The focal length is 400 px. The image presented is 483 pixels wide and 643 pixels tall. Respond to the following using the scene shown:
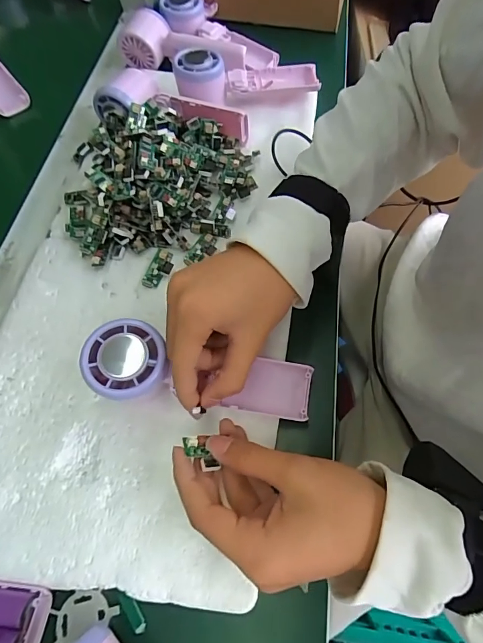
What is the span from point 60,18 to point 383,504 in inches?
32.87

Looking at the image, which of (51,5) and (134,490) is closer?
(134,490)

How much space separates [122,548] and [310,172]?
0.297 m

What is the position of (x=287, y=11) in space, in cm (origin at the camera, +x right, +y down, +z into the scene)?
(6.7, -43.5, 52.3)

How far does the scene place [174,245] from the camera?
394 millimetres

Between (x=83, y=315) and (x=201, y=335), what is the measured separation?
153 millimetres

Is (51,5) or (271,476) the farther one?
(51,5)

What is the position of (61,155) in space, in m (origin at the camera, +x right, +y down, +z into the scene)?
(-0.200, -0.193, 0.476)

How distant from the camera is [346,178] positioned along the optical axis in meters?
0.290

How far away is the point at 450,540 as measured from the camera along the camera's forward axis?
0.221 meters

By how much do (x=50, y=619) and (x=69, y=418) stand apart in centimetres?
12.7

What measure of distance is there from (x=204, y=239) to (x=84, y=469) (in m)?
0.215

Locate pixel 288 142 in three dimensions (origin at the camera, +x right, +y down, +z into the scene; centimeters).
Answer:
(5.2, -19.1, 40.6)

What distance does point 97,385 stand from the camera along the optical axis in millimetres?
287

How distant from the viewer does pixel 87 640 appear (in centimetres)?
25.8

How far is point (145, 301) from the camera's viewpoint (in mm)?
372

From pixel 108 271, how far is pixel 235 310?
17.3 cm

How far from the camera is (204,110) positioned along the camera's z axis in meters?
0.422

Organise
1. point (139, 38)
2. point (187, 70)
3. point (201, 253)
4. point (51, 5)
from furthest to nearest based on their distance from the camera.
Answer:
point (51, 5) > point (139, 38) > point (187, 70) > point (201, 253)

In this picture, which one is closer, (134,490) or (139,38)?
(134,490)

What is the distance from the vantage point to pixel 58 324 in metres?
0.373

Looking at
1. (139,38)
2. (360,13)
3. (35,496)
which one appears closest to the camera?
(35,496)

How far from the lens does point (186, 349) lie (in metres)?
0.272
